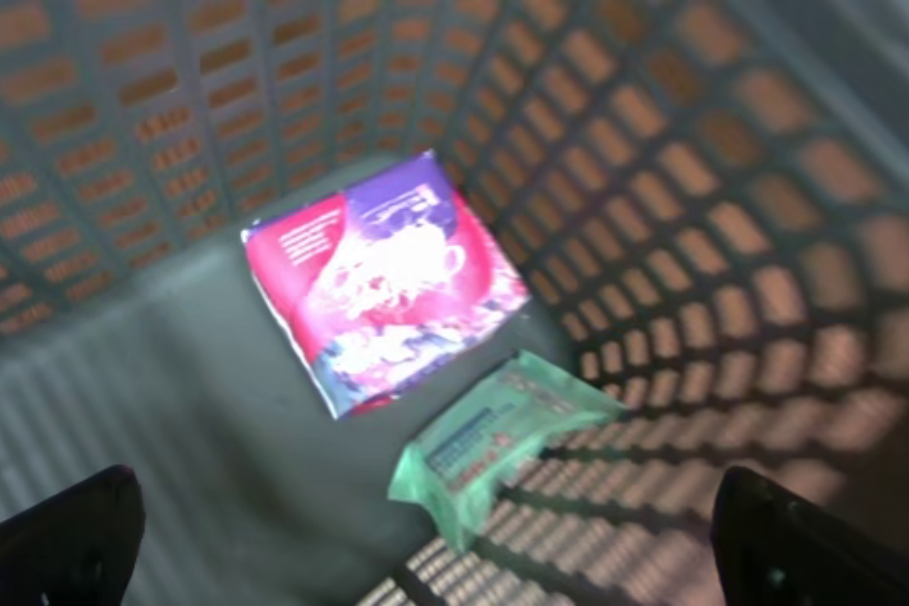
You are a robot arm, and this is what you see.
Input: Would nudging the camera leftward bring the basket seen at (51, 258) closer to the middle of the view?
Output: yes
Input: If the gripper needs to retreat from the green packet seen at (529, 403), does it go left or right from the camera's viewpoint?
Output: left
